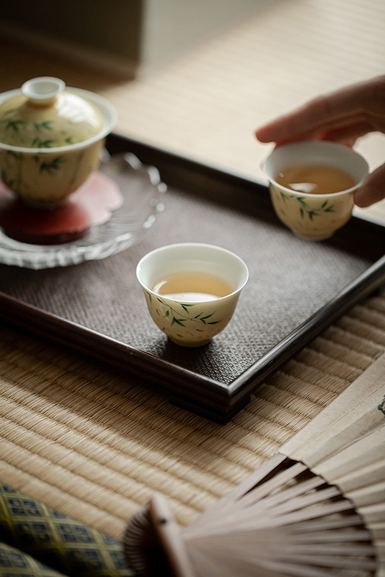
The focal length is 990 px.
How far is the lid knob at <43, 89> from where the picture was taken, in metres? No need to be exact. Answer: The depth is 0.67 metres.
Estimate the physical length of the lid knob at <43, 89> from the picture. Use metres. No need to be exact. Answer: 0.03 metres or so.
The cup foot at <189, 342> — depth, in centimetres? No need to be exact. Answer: The cup foot at <189, 342> sits about 60 centimetres away.
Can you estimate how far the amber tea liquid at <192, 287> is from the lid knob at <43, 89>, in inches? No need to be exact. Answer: Roughly 7 inches.
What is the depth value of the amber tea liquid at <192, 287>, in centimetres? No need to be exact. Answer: The camera is 61 centimetres from the amber tea liquid at <192, 287>.
